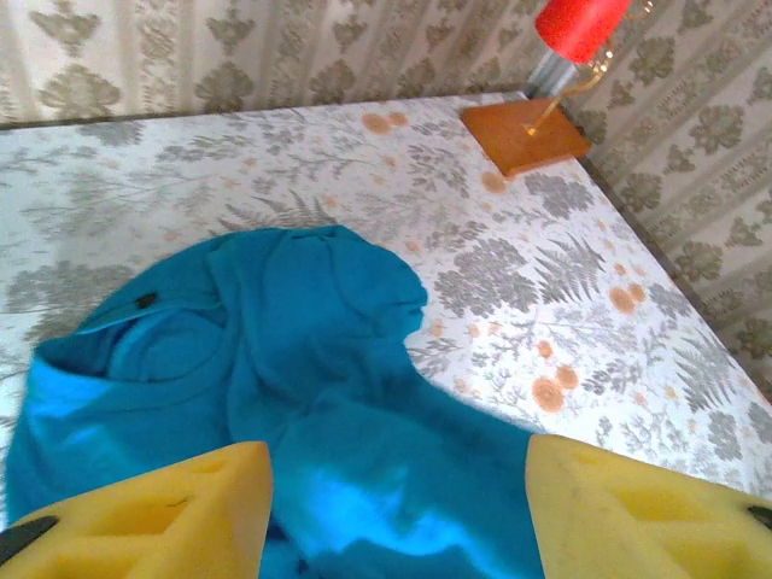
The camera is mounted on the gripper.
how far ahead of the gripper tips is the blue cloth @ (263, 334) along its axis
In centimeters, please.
27.6
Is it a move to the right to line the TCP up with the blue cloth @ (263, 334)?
no
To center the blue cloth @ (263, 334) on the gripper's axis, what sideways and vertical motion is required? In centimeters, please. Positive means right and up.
[-11.1, -13.8]
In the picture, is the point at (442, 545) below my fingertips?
yes
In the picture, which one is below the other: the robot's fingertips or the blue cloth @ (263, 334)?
the robot's fingertips
